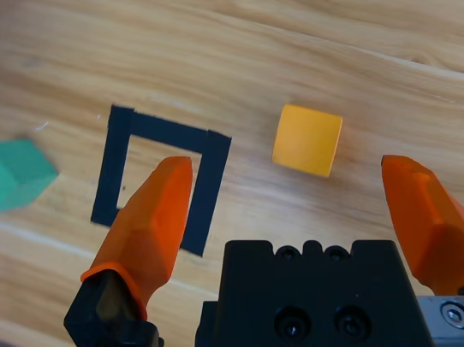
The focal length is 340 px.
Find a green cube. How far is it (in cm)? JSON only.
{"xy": [27, 172], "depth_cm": 25.8}
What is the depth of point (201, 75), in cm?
25.7
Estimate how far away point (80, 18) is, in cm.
26.5
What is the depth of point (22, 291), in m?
0.302
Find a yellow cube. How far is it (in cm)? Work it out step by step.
Pixel: (306, 137)
Opposite edges: (277, 132), (336, 147)
Apparent span = sqrt((336 - 277)**2 + (147 - 132)**2) = 61 px
Actual span ~ 3.8 cm
Distance = focal length * actual span / apparent span = 340 * 3.8 / 61 = 21.2 cm
